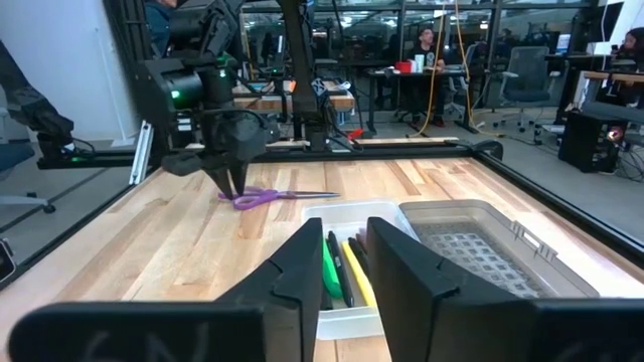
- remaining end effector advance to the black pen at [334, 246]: 258 mm.
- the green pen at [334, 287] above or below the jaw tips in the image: Below.
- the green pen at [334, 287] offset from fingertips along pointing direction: 187 mm.
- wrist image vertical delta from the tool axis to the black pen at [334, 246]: Down 164 mm.
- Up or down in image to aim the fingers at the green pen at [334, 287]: Down.
